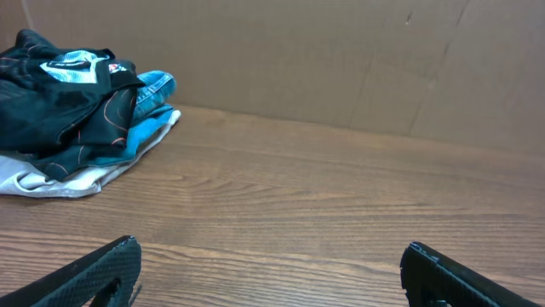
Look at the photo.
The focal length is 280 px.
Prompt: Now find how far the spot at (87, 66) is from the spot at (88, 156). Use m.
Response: 0.15 m

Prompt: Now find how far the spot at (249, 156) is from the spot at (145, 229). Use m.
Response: 0.21 m

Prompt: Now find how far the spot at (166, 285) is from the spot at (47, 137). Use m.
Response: 0.21 m

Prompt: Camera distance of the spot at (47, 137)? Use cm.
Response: 30 cm

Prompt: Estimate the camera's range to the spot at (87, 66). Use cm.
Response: 39 cm

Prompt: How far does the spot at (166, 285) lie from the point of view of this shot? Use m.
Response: 0.25 m

